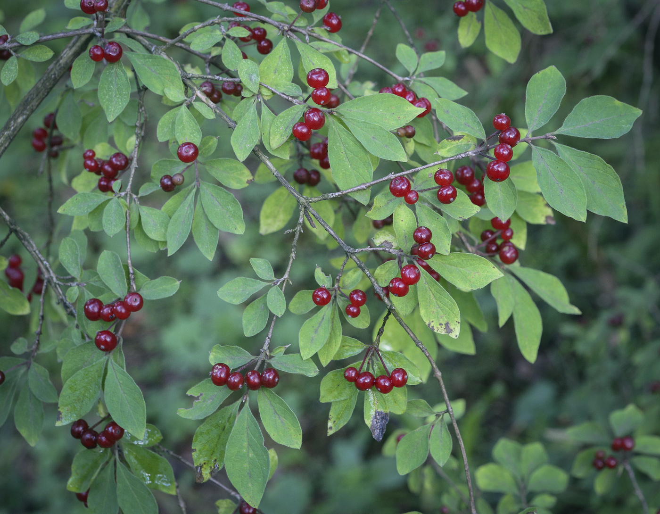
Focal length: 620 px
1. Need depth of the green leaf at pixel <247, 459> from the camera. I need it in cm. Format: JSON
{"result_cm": 27.7}
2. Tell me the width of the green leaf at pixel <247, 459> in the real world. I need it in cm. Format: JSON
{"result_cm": 2.0}
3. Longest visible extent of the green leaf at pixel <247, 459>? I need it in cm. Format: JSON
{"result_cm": 4.4}
